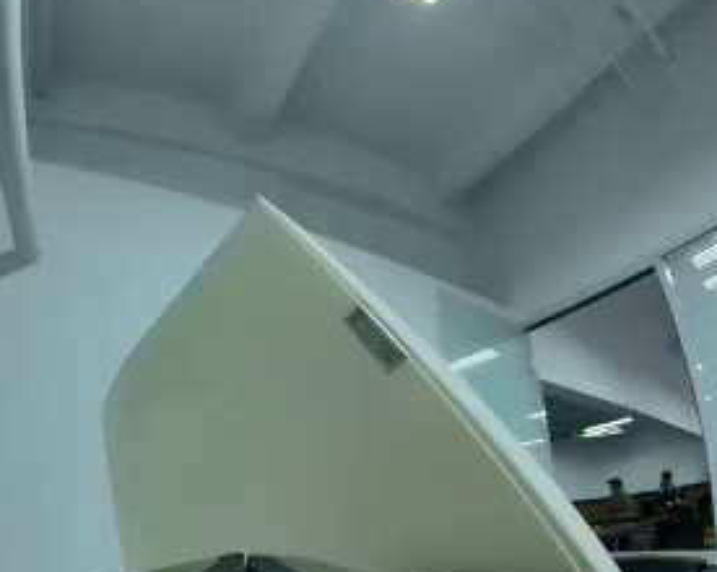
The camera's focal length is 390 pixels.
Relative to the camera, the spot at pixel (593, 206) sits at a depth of 2.69 m.
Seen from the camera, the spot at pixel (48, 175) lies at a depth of 1.43 m.
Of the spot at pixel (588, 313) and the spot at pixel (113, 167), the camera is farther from the spot at pixel (588, 313).
